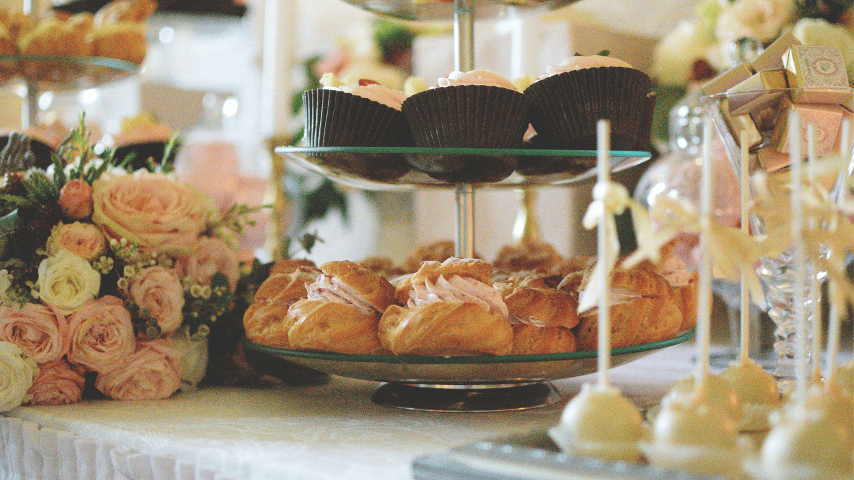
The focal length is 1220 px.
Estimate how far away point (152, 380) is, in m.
0.804
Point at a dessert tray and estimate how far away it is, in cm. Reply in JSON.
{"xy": [466, 373], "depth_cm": 69.0}
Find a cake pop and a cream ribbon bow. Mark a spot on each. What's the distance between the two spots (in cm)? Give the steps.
Cake pop: at (704, 392), depth ≈ 53.7 cm
Cream ribbon bow: at (606, 219), depth ≈ 54.4 cm
Offset in the image plane ≈ 8.8 cm
Depth offset = 54.4 − 53.7 = 0.7 cm
Distance = √(offset in the image plane² + depth offset²) = √(8.8² + 0.7²) = 8.8 cm
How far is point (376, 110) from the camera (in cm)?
73.0
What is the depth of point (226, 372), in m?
0.872
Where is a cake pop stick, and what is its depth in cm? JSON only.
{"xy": [797, 253], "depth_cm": 54.3}
